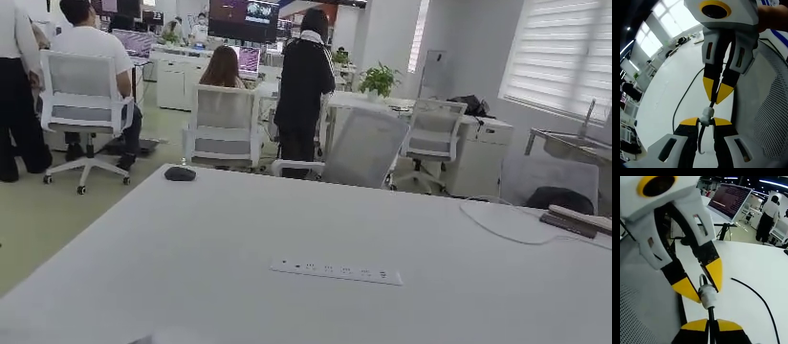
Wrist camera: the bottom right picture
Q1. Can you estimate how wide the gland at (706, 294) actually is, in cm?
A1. 2.0 cm

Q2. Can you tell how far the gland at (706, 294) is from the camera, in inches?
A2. 4.8 in

